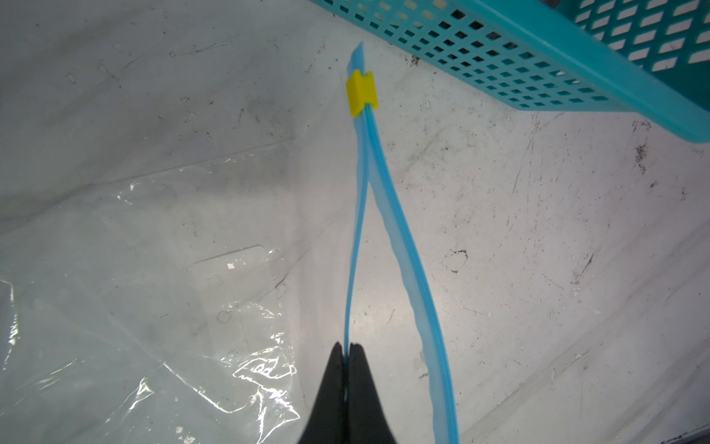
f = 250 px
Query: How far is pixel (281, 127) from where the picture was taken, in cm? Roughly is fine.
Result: 18
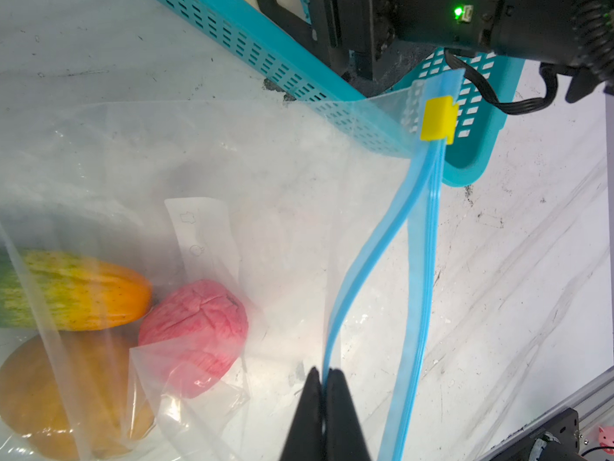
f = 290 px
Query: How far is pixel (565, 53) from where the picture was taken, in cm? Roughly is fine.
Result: 12
